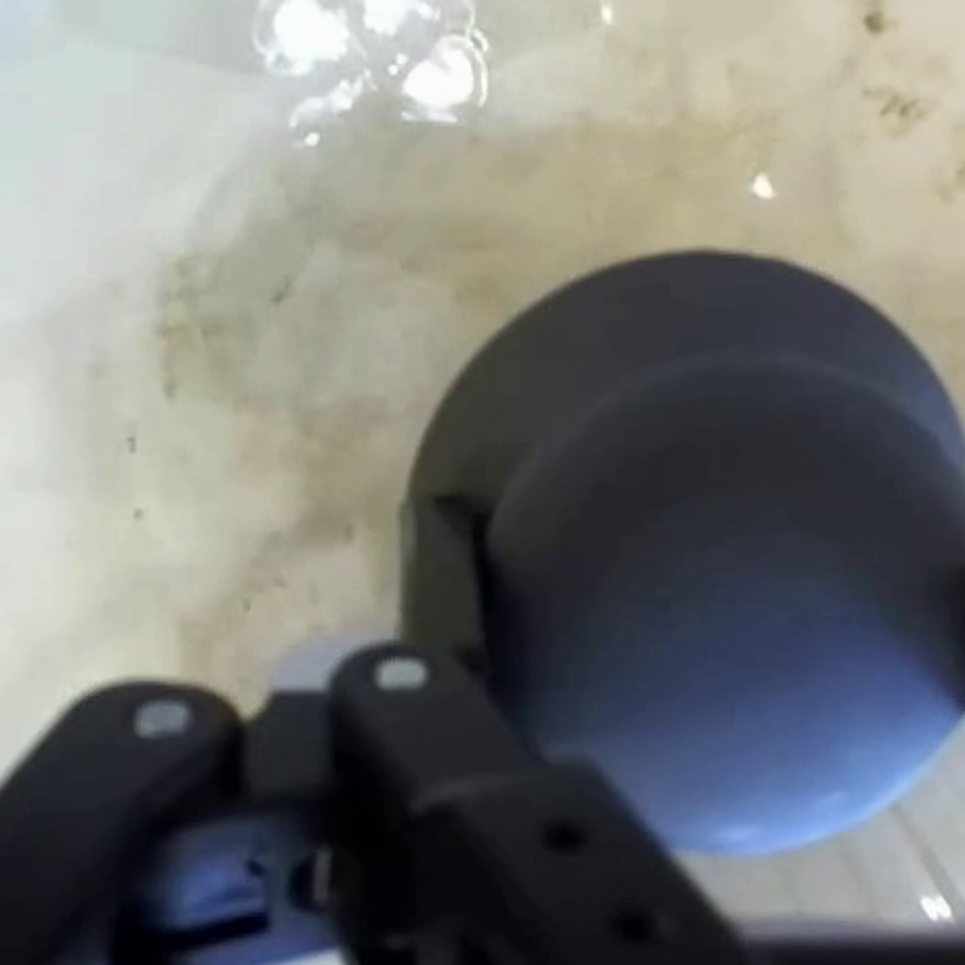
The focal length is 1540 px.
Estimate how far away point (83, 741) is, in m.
0.11
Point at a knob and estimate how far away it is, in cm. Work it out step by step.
Position in the image: (732, 427)
Edges: (485, 346), (952, 728)
Size in the image = √((952 - 485)² + (728 - 346)²) = 603 px
Actual size ≈ 6.5 cm
Depth = focal length × actual size / size in the image = 1540 × 6.5 / 603 = 16.6 cm
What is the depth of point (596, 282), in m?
0.17
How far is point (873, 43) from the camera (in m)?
0.24
